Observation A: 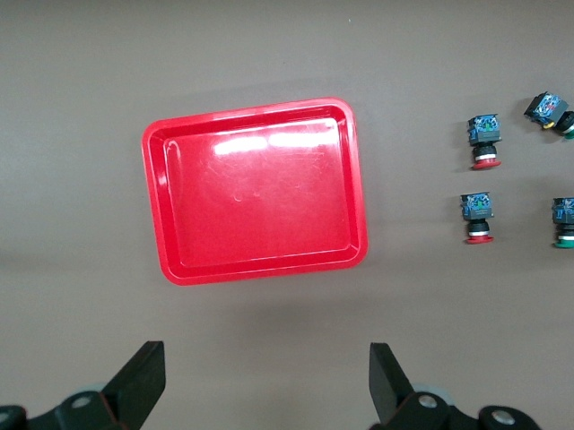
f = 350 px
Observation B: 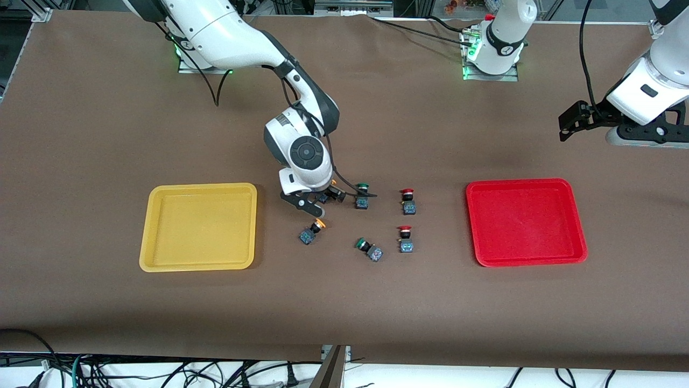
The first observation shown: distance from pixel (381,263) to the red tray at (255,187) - 24.2 centimeters
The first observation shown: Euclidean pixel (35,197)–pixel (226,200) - 32.8 centimeters
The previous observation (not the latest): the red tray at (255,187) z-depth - 56.7 centimeters
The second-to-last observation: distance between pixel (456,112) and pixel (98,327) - 69.9 centimeters
